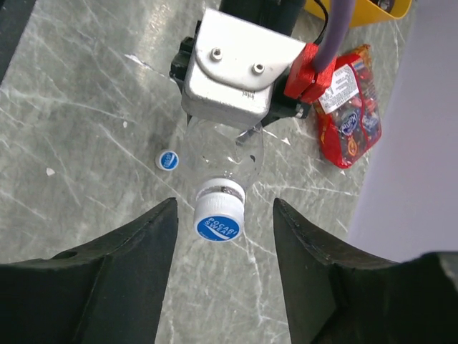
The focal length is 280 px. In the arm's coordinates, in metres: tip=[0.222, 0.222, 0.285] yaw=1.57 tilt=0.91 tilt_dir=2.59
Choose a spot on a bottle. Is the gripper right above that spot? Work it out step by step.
Bottle: at (223, 155)
Where the gripper would land: (214, 201)
Error right in the picture: about 0.017 m
Error up in the picture: about 0.023 m
Picture right, in the arm's axes = (cos(yaw), sin(yaw)) = (cos(1.57), sin(1.57)) = (0.001, 1.000)
Picture up, in the arm's axes = (-sin(yaw), cos(yaw)) = (-1.000, 0.001)
Move = error right * picture right + error up * picture up = 0.017 * (0.001, 1.000) + 0.023 * (-1.000, 0.001) = (-0.023, 0.017) m
Target = tip + move = (0.222, 0.222) + (-0.023, 0.017) = (0.199, 0.239) m
Distance to move = sqrt((-0.023)^2 + 0.017^2) = 0.029 m
Lined up (within 0.02 m)? 0.029 >= 0.02, so no
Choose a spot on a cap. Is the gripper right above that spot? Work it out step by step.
Cap: at (167, 159)
Where the gripper would land: (214, 201)
Error right in the picture: about 0.065 m (as if seen from straight overhead; perspective puts the point's pixel left of the landing spot)
Error up in the picture: about -0.001 m
Picture right, in the arm's axes = (cos(yaw), sin(yaw)) = (cos(1.57), sin(1.57)) = (0.001, 1.000)
Picture up, in the arm's axes = (-sin(yaw), cos(yaw)) = (-1.000, 0.001)
Move = error right * picture right + error up * picture up = 0.065 * (0.001, 1.000) + (-0.001) * (-1.000, 0.001) = (0.001, 0.065) m
Target = tip + move = (0.222, 0.222) + (0.001, 0.065) = (0.223, 0.287) m
Distance to move = sqrt(0.001^2 + 0.065^2) = 0.065 m
Lined up (within 0.02 m)? 0.065 >= 0.02, so no
